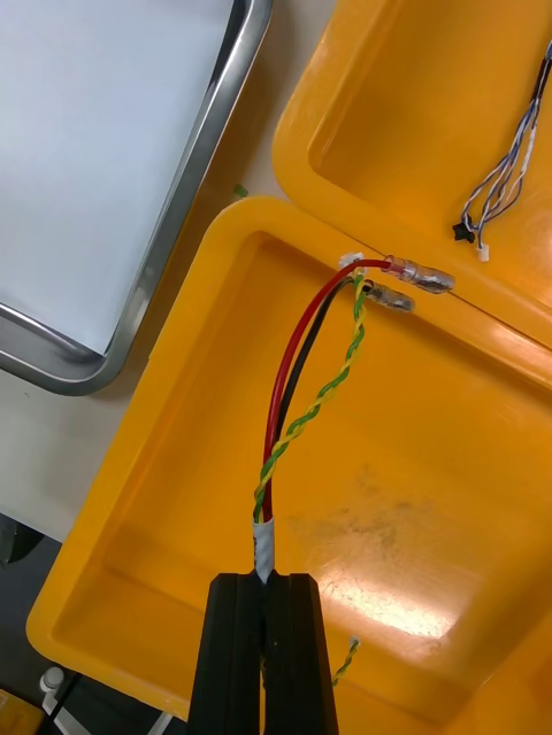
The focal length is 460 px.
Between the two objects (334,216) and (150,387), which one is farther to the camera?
(150,387)

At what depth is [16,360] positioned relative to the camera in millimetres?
260

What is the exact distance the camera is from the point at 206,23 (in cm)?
22.8

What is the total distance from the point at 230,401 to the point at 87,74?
0.200 meters

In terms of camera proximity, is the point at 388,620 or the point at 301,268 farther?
the point at 388,620

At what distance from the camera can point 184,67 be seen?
0.235 meters

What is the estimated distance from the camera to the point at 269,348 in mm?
279

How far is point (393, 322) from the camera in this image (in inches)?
10.57

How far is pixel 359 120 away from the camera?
0.239 metres

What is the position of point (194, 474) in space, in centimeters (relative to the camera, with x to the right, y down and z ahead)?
(-4.9, 7.3, 30.9)

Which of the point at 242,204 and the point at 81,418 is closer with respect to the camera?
the point at 242,204

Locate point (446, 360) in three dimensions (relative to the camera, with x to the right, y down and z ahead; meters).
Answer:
(0.109, -0.004, 0.273)

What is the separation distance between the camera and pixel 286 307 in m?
0.271

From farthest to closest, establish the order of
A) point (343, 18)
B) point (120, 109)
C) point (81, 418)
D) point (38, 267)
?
point (81, 418), point (38, 267), point (120, 109), point (343, 18)

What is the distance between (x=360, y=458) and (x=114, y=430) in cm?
16.5

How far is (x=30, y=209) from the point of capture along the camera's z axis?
0.864 ft

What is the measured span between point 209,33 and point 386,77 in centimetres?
9.4

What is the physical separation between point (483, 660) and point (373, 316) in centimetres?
28.1

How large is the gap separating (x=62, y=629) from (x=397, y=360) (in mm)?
270

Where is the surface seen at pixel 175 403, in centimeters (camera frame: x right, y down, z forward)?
(-5.8, 2.3, 29.2)

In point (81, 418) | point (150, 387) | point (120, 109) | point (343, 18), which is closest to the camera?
point (343, 18)

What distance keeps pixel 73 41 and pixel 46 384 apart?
18.5 centimetres

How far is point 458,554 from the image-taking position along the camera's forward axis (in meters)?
0.313
